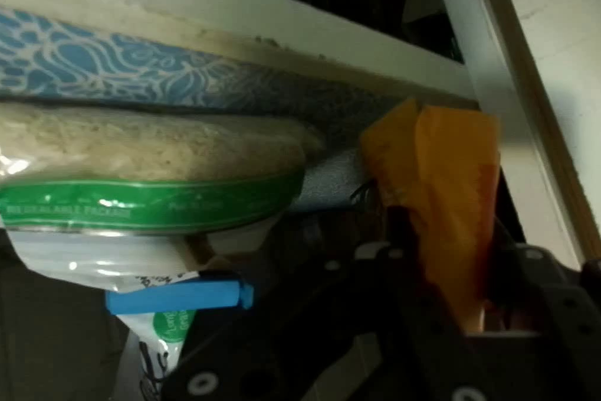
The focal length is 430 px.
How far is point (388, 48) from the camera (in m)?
0.19
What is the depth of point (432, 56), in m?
0.21
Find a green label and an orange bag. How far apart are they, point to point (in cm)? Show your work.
Green label: pixel (62, 205), depth ≈ 13.1 cm
Orange bag: pixel (429, 144), depth ≈ 14.5 cm
Difference across the image ≈ 11.5 cm
Depth difference = 14.5 − 13.1 = 1.4 cm
Distance = √(difference across the image² + depth difference²) = √(11.5² + 1.4²) = 11.6 cm
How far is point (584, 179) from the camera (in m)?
0.20
